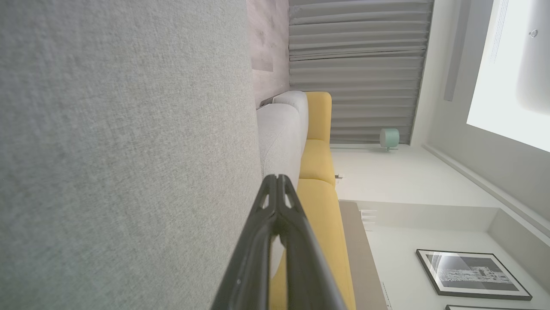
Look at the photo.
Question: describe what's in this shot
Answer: A sideways view of a living room with a large grey fabric surface up close, dark gripper fingers, yellow and light grey seating, a grey curtain and framed pictures on a pale wall.

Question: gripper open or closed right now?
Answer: Closed, or very nearly

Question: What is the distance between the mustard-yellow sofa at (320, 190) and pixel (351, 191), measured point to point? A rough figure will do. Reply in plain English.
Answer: Somewhere around 70 cm.

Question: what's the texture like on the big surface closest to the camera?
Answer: It has a fine, speckled woven fabric texture.

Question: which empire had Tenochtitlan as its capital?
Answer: The Aztec Empire

